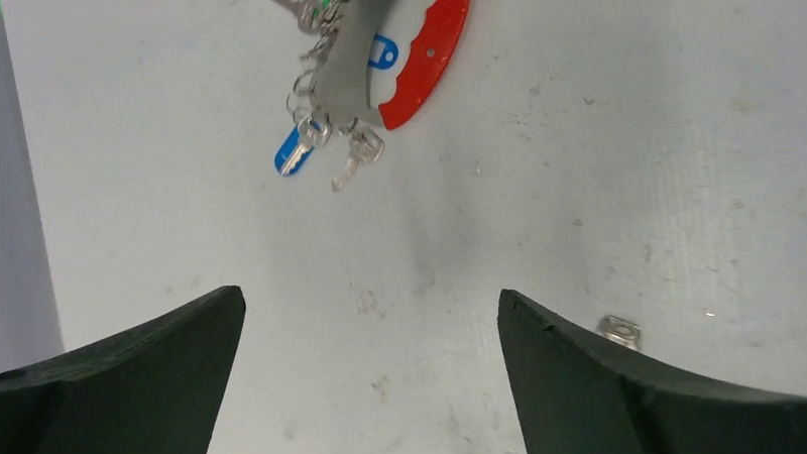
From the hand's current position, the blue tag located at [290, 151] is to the left.
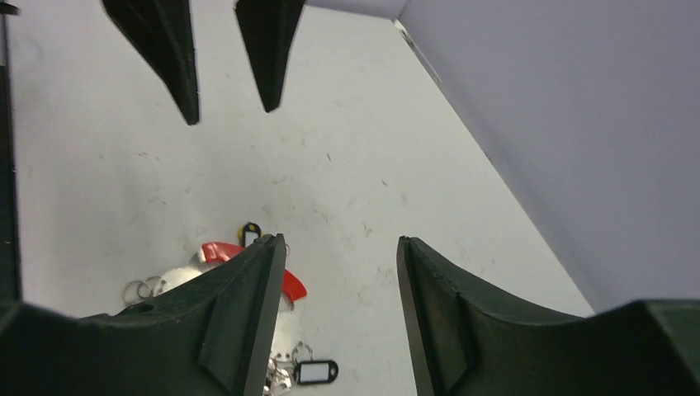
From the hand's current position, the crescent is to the left.
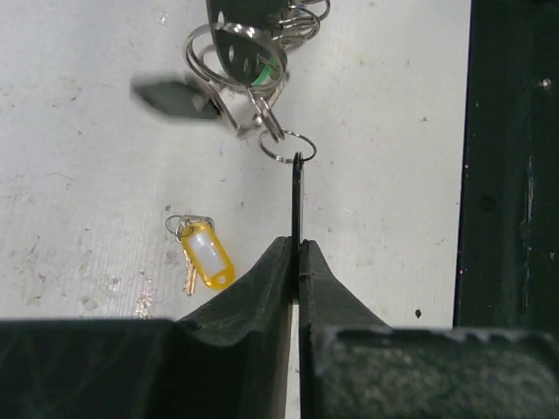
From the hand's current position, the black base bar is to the right.
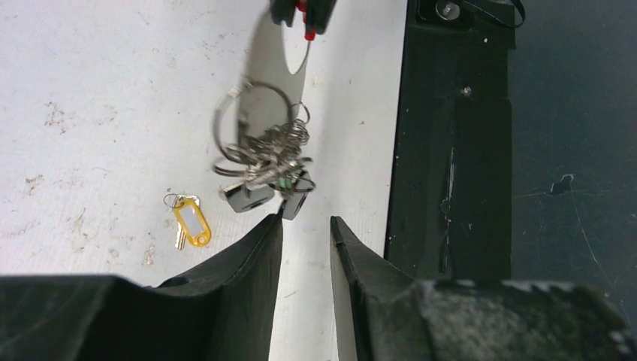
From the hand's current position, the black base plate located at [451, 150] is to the right.
